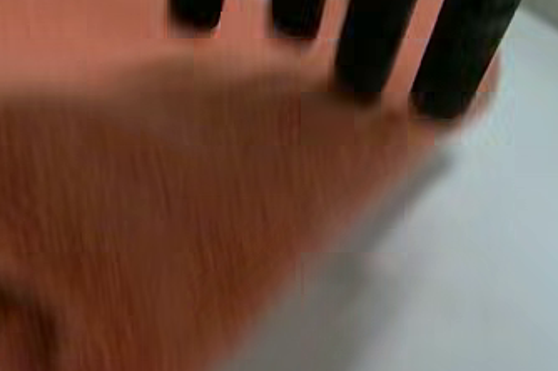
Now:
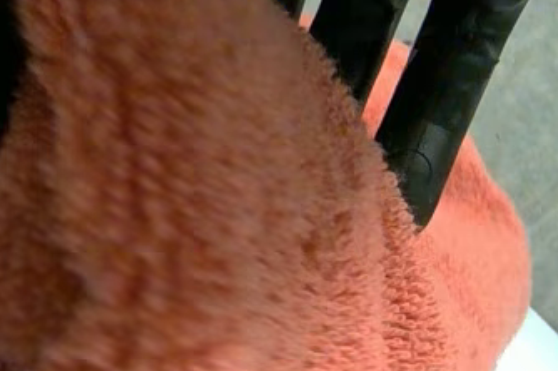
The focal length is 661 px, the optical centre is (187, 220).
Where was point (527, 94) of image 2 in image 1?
out of view
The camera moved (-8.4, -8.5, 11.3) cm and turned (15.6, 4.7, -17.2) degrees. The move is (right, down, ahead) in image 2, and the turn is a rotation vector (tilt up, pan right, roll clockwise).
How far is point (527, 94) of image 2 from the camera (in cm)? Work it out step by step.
In image 1: out of view, so can't triangulate
Depth ~ 58.6 cm
